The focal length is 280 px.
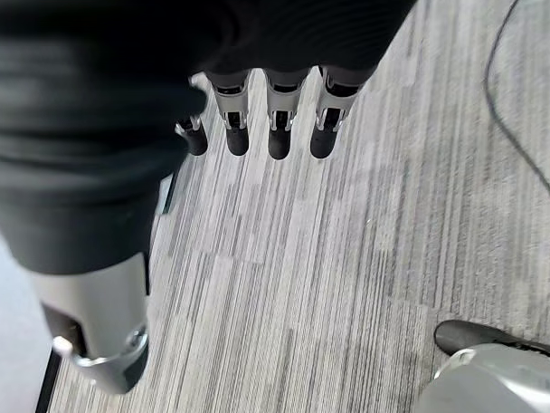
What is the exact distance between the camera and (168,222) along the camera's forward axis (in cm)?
103.1

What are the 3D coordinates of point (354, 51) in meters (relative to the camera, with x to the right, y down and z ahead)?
(0.024, -0.047, 0.092)

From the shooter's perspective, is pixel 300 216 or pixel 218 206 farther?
pixel 218 206

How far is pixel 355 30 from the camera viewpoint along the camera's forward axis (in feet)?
0.28

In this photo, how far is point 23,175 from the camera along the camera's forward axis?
49mm

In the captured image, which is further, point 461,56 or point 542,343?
point 461,56

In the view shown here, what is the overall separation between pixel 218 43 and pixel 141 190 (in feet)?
0.13

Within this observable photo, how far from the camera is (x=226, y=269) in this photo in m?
0.82

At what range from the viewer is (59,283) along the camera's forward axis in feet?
0.19

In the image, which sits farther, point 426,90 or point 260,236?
point 260,236

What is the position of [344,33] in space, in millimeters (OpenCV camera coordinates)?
(19, -48, 84)

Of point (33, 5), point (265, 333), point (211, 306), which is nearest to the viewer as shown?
point (33, 5)

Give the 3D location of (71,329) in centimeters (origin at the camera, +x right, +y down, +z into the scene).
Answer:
(-4.7, 2.9, 6.3)

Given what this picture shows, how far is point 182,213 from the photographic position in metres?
1.00

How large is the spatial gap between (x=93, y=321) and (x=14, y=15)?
6.0cm

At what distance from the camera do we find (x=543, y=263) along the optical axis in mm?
461

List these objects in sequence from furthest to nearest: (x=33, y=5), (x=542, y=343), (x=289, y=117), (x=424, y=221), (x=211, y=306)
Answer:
(x=211, y=306)
(x=424, y=221)
(x=542, y=343)
(x=289, y=117)
(x=33, y=5)

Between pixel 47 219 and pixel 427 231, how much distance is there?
60.5cm

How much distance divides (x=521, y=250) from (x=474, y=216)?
0.08m

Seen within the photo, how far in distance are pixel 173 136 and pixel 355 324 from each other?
0.61m

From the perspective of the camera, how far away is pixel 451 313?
1.668 ft

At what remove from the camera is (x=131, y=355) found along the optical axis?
7.7 cm

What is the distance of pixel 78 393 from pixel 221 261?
0.96m
